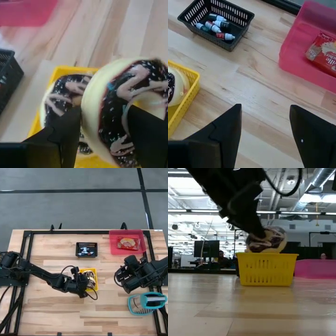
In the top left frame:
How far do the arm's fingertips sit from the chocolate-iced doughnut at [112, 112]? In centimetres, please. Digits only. 2.1
